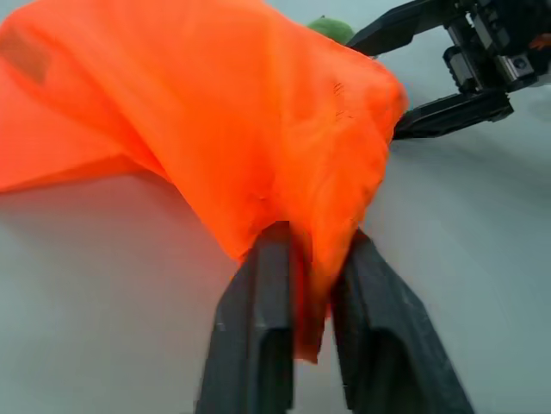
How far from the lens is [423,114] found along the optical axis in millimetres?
192

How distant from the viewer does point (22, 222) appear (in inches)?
5.04

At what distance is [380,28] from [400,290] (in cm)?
18.5

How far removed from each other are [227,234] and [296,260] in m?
0.039

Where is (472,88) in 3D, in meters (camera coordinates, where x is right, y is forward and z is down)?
(0.117, 0.199, -0.071)

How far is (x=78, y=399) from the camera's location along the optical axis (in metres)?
0.100

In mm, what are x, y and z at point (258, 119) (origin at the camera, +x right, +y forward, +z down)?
(-5, 102, -27)

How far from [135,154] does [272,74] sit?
6.8 centimetres

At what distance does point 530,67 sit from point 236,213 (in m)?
0.185

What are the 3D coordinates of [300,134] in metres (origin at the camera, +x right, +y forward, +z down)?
(0.007, 0.089, -0.020)

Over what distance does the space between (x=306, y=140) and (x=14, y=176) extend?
122 millimetres

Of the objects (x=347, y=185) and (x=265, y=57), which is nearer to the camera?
(x=347, y=185)

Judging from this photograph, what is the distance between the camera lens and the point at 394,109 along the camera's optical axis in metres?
0.108

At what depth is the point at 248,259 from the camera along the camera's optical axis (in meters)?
0.071

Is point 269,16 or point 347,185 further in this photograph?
point 269,16

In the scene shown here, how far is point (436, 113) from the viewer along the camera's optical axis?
7.57 inches

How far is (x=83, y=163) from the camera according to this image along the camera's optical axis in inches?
5.42

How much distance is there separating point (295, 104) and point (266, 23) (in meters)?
0.035

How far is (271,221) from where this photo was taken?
99 millimetres

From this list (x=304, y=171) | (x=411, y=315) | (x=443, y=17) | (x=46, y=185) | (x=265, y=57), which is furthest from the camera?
(x=443, y=17)

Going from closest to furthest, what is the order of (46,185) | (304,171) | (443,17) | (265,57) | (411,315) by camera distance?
(411,315) → (304,171) → (265,57) → (46,185) → (443,17)

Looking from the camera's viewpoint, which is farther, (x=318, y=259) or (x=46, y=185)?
(x=46, y=185)

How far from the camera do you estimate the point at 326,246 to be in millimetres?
70
